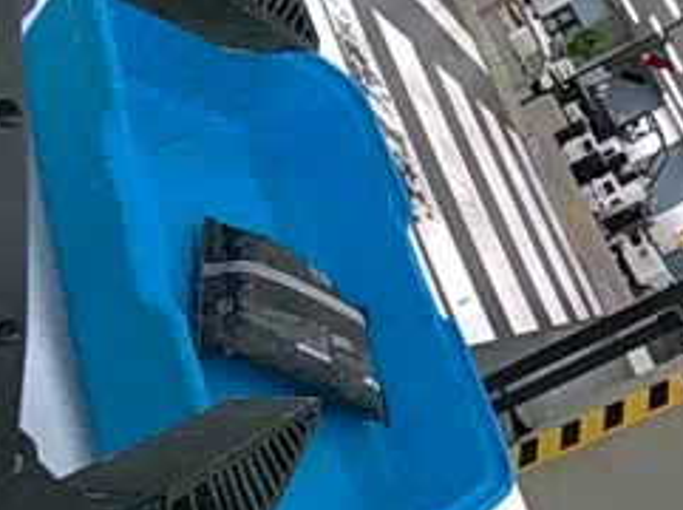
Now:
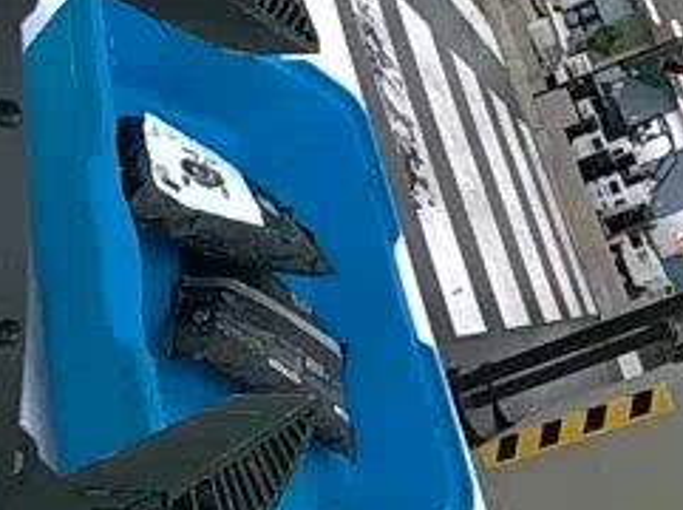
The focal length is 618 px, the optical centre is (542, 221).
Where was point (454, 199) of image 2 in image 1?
[452, 210]
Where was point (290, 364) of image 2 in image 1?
[317, 344]
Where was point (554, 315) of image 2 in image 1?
[561, 319]
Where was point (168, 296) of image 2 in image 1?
[188, 282]
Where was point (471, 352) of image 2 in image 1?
[483, 361]
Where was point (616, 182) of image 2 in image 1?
[610, 182]
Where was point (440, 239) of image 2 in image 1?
[442, 251]
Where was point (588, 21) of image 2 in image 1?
[567, 26]
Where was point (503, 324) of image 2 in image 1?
[511, 331]
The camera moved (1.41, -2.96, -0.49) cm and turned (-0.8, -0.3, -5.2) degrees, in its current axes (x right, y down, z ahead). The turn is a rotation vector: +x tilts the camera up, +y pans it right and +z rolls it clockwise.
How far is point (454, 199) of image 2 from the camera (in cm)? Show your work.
In image 1: (452, 210)
Lens distortion: small
Corrected for the turn = (452, 210) rotated by (0.8, 0.3, 5.2) degrees = (457, 193)
Parallax in y = 193 - 199 = -6 px, too small to triangulate
Estimated depth ≈ 332.9 cm
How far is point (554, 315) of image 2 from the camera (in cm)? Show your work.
In image 1: (561, 319)
Lens distortion: small
Corrected for the turn = (561, 319) rotated by (0.8, 0.3, 5.2) degrees = (556, 312)
Parallax in y = 312 - 315 = -3 px, too small to triangulate
Estimated depth ≈ 464.6 cm
